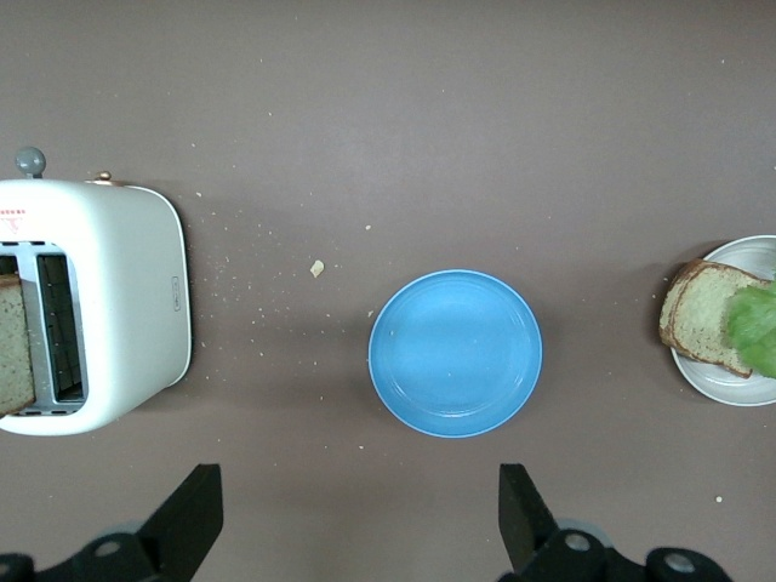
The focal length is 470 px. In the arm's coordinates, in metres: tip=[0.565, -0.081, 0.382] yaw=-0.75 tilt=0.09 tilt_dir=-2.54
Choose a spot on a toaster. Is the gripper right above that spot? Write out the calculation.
Toaster: at (123, 303)
Going straight down, the gripper lands at: (389, 290)
Offset right in the image ≈ -0.230 m
Offset up in the image ≈ 0.017 m, after correcting for the viewing angle (in raw pixels, the point is below the landing spot)
Image right, in the arm's axes = (cos(yaw), sin(yaw)) = (cos(-0.75), sin(-0.75)) = (0.732, -0.682)
Image up, in the arm's axes = (-sin(yaw), cos(yaw)) = (0.682, 0.732)
Move = offset right * image right + offset up * image up = -0.230 * (0.732, -0.682) + 0.017 * (0.682, 0.732) = (-0.157, 0.169) m
Target = tip + move = (0.565, -0.081) + (-0.157, 0.169) = (0.408, 0.088) m
Distance to move = sqrt((-0.157)^2 + 0.169^2) = 0.231 m
Lined up (within 0.02 m)? 0.231 >= 0.02, so no
